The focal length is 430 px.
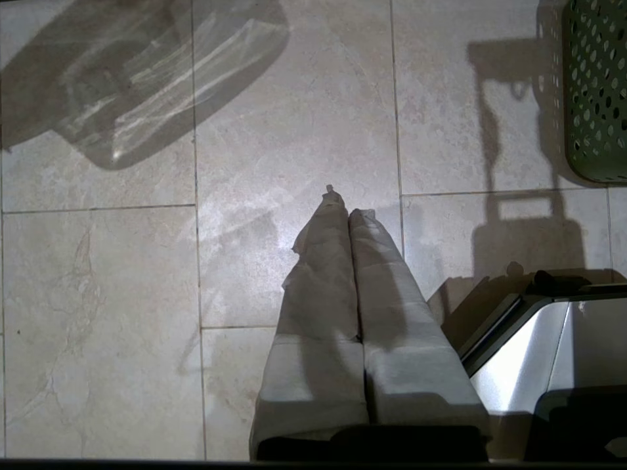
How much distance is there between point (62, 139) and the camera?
72.3cm

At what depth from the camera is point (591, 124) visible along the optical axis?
619mm

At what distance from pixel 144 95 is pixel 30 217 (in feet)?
0.934

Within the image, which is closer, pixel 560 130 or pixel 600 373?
pixel 600 373

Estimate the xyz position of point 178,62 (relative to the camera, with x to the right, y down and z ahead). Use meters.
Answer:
(-0.229, -0.294, 0.725)

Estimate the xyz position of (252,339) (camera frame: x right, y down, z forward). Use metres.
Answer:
(-0.101, 0.173, 0.704)

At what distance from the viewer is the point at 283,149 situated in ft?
2.349

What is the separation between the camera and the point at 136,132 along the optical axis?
72.1cm

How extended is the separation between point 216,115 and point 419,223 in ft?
1.258

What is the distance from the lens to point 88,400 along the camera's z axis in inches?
27.73

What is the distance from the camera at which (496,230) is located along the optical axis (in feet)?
2.313

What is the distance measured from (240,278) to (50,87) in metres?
0.465

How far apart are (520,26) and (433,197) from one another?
324 mm

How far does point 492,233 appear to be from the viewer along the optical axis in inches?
27.75

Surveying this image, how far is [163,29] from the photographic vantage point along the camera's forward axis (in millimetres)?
728

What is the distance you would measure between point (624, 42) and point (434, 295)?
425 mm

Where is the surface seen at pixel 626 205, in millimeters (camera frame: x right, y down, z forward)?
(514, -48, 704)

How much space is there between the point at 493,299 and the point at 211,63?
0.614m

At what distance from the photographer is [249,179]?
28.14 inches

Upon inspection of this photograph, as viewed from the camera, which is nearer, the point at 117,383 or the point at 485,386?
the point at 485,386
